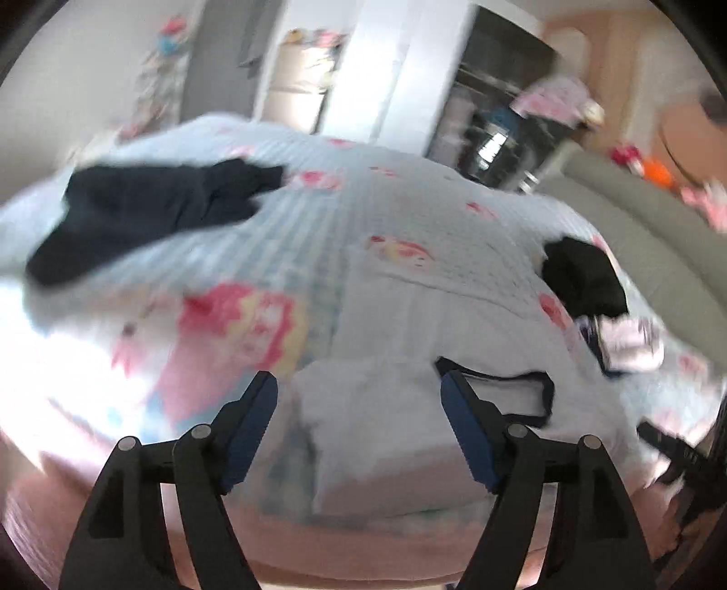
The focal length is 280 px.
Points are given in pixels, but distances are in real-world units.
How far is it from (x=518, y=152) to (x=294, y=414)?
8.187 feet

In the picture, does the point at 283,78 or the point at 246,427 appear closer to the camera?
the point at 246,427

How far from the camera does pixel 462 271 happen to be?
0.47 m

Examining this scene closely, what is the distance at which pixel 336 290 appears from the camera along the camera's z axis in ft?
1.07

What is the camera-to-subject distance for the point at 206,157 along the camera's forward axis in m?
0.62

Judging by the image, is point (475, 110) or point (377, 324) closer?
point (377, 324)

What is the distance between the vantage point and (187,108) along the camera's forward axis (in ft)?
6.42

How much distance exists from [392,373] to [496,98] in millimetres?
2327

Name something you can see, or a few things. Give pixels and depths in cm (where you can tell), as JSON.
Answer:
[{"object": "pale grey shirt", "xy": [400, 318], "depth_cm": 32.2}, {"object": "black garment", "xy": [582, 277], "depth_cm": 48.3}, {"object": "dark-trimmed collar", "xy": [523, 390], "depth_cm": 28.1}, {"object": "light blue checked cover", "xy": [318, 195], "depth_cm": 57.3}, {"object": "dark garment", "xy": [150, 209], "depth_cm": 31.9}, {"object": "grey sofa", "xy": [636, 213]}]

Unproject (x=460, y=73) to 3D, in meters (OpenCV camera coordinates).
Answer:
(0.771, -1.698, 1.461)

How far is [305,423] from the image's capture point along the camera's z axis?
189 mm

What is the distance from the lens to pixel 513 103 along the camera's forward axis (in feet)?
5.02

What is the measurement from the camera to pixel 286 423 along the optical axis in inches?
7.33

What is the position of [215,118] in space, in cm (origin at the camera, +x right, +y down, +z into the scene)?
(-68.5, -88.5, 101.3)

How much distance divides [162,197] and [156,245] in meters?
0.11

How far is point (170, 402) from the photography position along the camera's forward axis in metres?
0.14

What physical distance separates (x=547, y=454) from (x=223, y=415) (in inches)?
3.91
